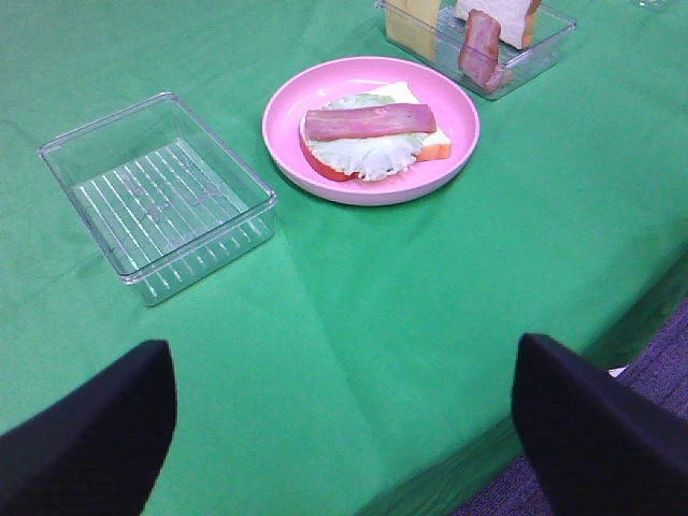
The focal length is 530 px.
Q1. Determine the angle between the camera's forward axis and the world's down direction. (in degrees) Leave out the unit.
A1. 37

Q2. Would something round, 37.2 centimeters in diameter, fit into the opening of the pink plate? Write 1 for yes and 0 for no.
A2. 0

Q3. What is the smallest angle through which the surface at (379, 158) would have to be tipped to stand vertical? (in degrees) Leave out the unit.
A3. 75

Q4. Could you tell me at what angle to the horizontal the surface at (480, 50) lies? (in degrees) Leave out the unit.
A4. 85

